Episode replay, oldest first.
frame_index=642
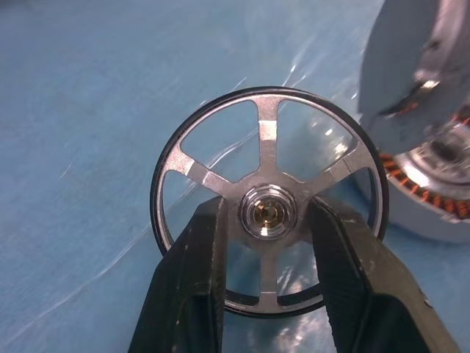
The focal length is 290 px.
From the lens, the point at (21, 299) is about 13.3 centimetres away.
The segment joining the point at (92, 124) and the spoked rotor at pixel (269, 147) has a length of 14.3 centimetres.
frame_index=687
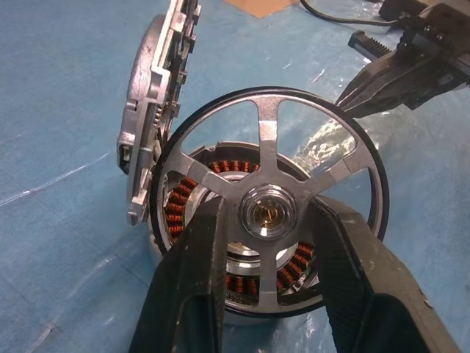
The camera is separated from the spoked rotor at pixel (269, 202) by 9.4 centimetres.
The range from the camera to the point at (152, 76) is 8.6 centimetres.
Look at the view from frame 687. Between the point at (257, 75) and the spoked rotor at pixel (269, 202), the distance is 23.3 centimetres.
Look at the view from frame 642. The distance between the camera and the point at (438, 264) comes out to 15.0 centimetres.
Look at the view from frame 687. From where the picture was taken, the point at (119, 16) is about 30.7 centimetres away.
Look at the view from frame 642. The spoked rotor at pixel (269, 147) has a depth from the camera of 9.5 centimetres.
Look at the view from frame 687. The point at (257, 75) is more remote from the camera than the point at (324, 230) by 21.8 centimetres.
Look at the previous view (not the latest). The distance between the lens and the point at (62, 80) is 20.7 centimetres.
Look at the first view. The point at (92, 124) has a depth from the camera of 18.8 centimetres.
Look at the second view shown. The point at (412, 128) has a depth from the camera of 31.0 centimetres.
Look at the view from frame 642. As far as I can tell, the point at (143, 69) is 21.7 centimetres from the camera.
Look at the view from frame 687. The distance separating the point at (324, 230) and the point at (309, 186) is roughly 1.9 centimetres.
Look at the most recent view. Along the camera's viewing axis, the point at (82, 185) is 16.7 centimetres out.
